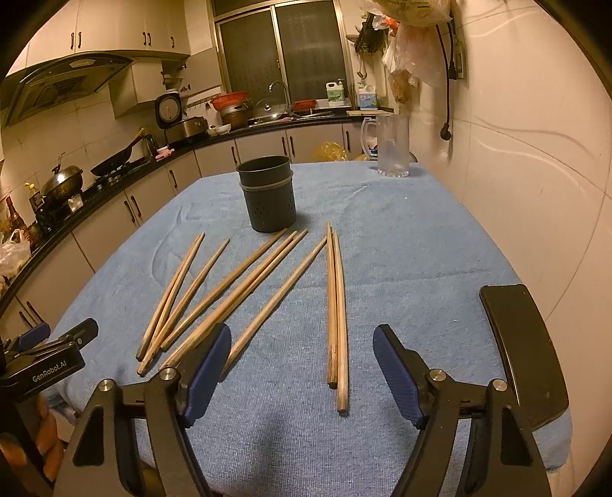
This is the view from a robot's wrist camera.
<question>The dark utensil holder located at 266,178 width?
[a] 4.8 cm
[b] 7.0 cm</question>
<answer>b</answer>
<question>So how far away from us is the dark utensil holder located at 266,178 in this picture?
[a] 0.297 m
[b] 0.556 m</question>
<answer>a</answer>
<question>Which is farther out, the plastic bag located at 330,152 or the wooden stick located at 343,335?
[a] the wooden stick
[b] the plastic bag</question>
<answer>b</answer>
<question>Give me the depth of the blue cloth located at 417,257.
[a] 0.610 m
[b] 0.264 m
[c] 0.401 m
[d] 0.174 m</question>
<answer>b</answer>
